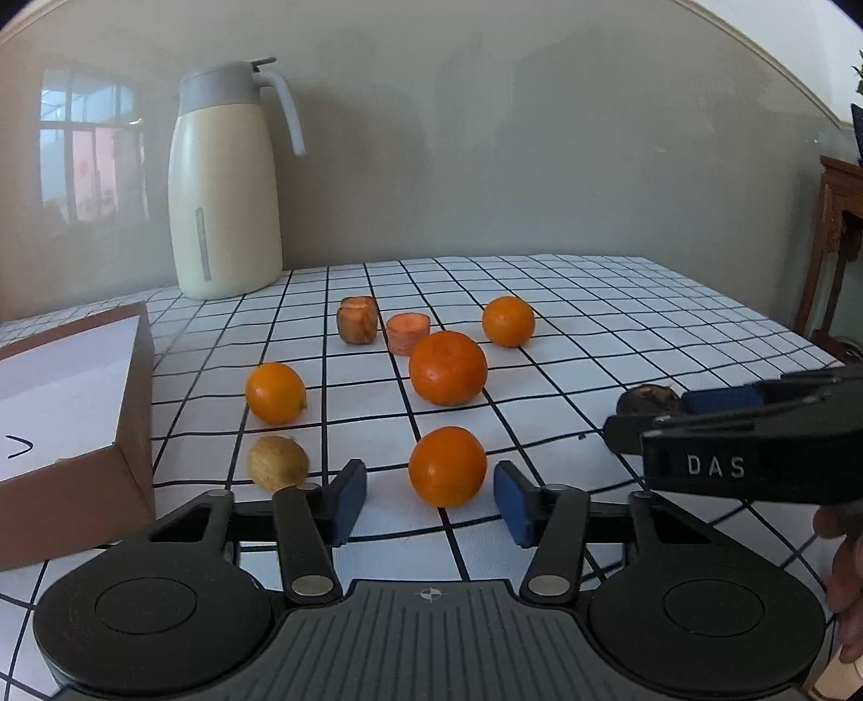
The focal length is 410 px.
Output the position of the cream thermos jug relative to the camera: x, y, z in mm, axes x right, y up, z backward.
(-216, 181, -351)

